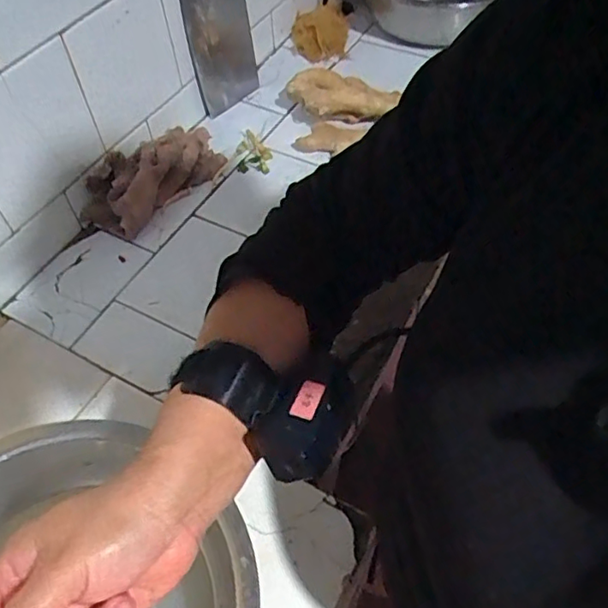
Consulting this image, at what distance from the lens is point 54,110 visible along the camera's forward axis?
613 millimetres

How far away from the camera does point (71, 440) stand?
0.491 metres

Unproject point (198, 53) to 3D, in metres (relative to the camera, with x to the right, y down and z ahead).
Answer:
(-0.136, -0.322, 0.743)

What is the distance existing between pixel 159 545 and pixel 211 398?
0.073 m

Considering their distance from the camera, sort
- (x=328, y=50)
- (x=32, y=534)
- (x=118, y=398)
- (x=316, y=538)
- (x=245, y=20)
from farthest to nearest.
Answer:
(x=328, y=50) → (x=245, y=20) → (x=118, y=398) → (x=316, y=538) → (x=32, y=534)

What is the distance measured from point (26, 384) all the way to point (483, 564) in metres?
0.507

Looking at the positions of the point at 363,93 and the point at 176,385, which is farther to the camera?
the point at 363,93

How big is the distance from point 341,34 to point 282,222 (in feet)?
2.115

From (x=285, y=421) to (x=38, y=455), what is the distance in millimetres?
296

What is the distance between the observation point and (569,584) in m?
0.216

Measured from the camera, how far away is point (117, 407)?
1.913ft

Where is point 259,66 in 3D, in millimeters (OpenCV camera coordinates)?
(-67, -355, 864)

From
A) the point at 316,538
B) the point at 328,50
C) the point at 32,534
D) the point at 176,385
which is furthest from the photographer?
the point at 328,50

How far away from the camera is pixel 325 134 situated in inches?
30.24

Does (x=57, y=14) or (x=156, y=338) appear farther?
(x=57, y=14)

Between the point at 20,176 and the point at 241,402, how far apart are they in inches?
17.54

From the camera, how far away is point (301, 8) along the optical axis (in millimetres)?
914

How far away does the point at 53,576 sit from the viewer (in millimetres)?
248

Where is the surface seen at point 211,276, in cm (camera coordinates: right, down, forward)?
(-10.7, -3.2, 66.5)

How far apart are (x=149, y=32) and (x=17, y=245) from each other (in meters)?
0.284

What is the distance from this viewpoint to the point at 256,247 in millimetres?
364

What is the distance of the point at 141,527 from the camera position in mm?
264

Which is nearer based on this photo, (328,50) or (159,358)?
(159,358)
